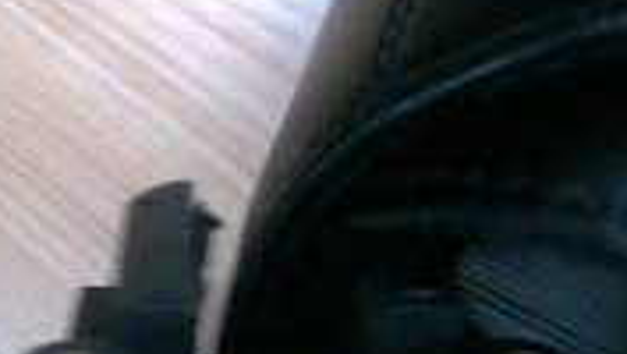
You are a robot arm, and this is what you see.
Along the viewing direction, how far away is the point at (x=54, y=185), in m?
0.167
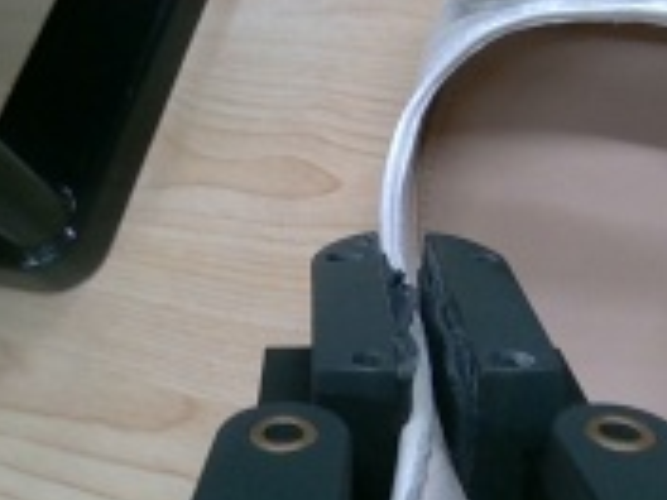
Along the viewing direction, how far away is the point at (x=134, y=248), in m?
0.193
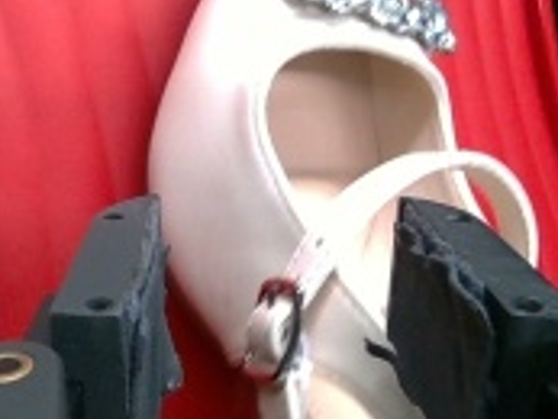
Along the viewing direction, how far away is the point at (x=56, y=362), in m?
0.070
